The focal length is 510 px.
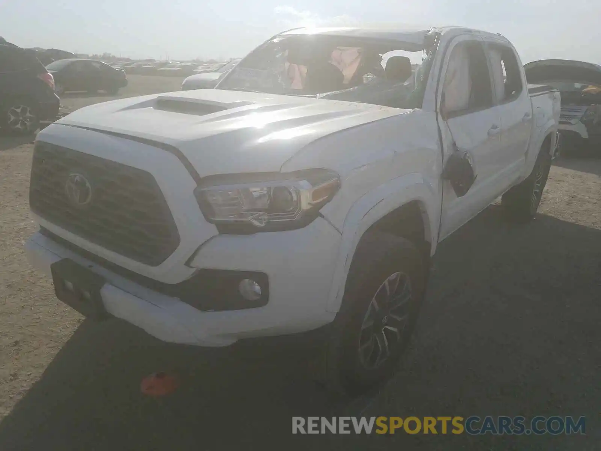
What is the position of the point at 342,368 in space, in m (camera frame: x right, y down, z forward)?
(0.19, 0.65, 2.32)

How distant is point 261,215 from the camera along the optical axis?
1.96 meters

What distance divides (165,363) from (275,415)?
74cm

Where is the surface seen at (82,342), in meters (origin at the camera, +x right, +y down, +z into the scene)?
(-1.28, 0.68, 3.00)

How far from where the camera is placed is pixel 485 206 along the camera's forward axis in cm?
402

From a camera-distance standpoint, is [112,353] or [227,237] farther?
[112,353]

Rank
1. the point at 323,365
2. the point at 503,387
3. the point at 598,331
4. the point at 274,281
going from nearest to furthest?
1. the point at 274,281
2. the point at 323,365
3. the point at 503,387
4. the point at 598,331

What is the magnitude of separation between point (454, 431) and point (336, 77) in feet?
7.70

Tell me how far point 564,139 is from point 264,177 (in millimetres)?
8722

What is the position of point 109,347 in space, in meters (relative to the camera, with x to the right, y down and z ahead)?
(-1.11, 0.70, 2.96)

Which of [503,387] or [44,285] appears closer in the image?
[503,387]

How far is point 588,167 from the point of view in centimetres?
862

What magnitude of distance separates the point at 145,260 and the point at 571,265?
375 centimetres

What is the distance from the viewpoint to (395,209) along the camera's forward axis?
2488mm

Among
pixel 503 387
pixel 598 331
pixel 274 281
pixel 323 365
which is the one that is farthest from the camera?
pixel 598 331

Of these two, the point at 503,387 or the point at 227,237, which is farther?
the point at 503,387

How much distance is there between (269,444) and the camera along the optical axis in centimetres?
231

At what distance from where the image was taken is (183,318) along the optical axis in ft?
6.55

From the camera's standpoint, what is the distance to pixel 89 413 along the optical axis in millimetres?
2436

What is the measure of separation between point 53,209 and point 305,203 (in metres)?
1.36

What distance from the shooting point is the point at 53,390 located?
2578 millimetres

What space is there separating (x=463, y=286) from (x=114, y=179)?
2.79 m

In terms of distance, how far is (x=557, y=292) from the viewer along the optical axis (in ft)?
12.7
